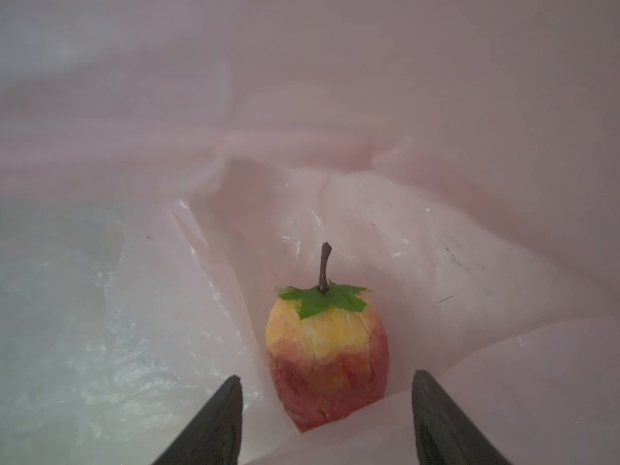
Question: how far away is the spot at pixel (x=598, y=162) from the camera in this shot
In centimeters, please. Roughly is fine. Write numbers in words.
Answer: Sixteen centimetres.

Question: how far away is the spot at pixel (x=57, y=343) from the camera in this shot
In centimeters, please. Roughly is fine. Write numbers in words.
Answer: Fifteen centimetres.

Question: how far away is the spot at pixel (x=284, y=235) from the camera in this shot
In centimeters, please. Roughly is fine. Write numbers in words.
Answer: Sixteen centimetres.

Question: how far away is the spot at pixel (x=22, y=344) from the camera in this shot
In centimeters, please. Roughly is fine. Write numbers in words.
Answer: Fifteen centimetres.

Question: how far away is the spot at pixel (x=308, y=107) from the camera in this shot
In centimeters, please. Roughly is fine. Write numbers in words.
Answer: Seventeen centimetres.

Question: how far away is the spot at pixel (x=473, y=262) from the camera in this shot
In centimeters, please. Roughly is fine. Write numbers in words.
Answer: Fifteen centimetres.

Question: depth of the spot at pixel (x=174, y=411)
In centimeters, please. Roughly is fine. Write numbers in words.
Answer: Fourteen centimetres.

Question: how far is it the spot at pixel (x=22, y=344) to the spot at pixel (x=598, y=162)
In centimeters, please. Roughly is fine. Write numbers in words.
Answer: Thirty-six centimetres.

